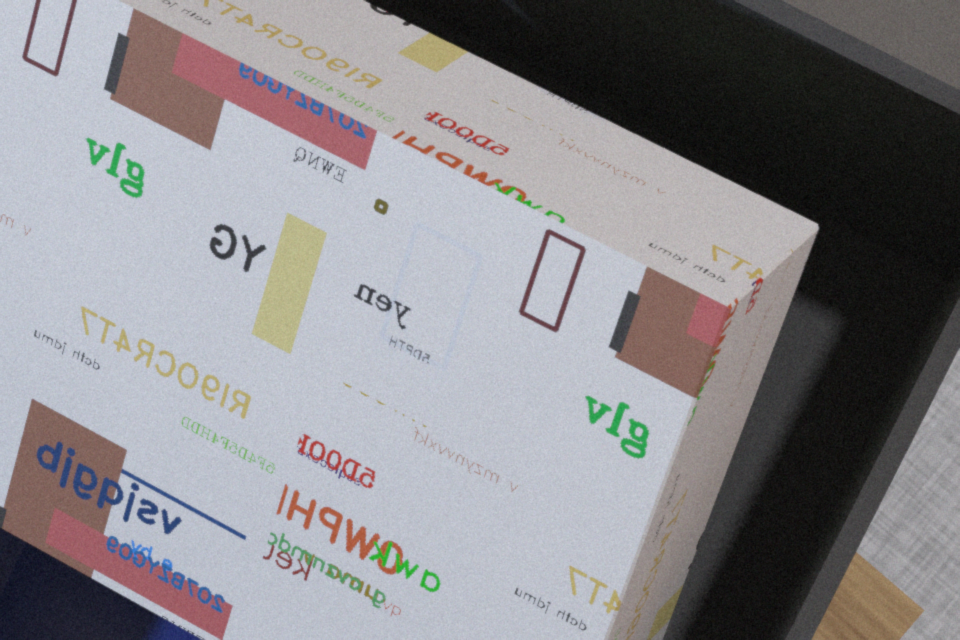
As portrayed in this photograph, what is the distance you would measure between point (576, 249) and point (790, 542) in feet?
0.88

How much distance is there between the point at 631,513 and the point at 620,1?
199mm

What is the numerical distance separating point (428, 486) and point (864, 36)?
3.085ft

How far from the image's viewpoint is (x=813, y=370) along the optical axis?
3.784ft

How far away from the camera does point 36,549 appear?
43.00 inches

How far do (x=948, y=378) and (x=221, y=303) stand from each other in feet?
0.98

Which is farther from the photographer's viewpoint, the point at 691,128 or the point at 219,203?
the point at 691,128

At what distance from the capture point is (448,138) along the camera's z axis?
0.92 m

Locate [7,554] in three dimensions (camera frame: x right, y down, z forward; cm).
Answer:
(-14.3, 7.1, 109.2)

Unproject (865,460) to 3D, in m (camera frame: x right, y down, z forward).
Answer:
(0.115, 0.042, 1.077)

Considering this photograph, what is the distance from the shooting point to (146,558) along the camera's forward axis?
99.4 cm

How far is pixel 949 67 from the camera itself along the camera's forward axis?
6.030ft

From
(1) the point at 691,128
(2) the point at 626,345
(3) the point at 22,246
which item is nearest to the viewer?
(2) the point at 626,345

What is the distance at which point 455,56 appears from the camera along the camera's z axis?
0.96 metres

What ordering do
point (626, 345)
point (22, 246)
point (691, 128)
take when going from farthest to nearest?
point (691, 128) → point (22, 246) → point (626, 345)

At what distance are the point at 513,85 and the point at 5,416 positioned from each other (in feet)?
0.56

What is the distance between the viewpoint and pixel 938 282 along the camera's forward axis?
116.0cm

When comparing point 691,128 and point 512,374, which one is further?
point 691,128

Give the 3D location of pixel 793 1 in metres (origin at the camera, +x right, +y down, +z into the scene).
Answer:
(0.160, -0.163, 1.844)

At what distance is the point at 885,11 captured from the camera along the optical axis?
6.049ft

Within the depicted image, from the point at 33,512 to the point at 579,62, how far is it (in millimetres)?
245

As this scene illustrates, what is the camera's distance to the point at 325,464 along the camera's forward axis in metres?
0.96
